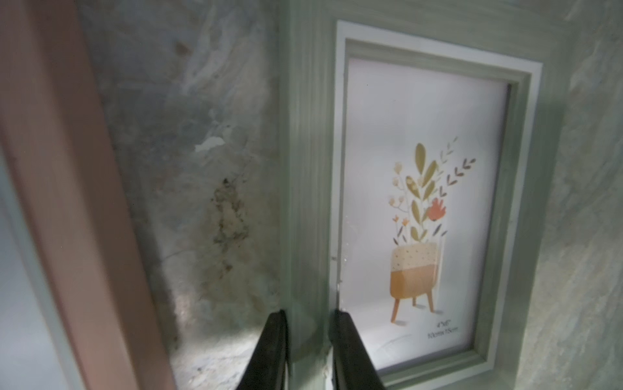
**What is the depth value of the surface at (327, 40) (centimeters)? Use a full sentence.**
The distance from the camera to the surface at (327, 40) is 8.4 cm.

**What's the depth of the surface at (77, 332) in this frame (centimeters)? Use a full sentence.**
The surface at (77, 332) is at a depth of 7.6 cm.

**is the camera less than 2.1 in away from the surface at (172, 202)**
No.

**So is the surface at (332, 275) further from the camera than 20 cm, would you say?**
No.

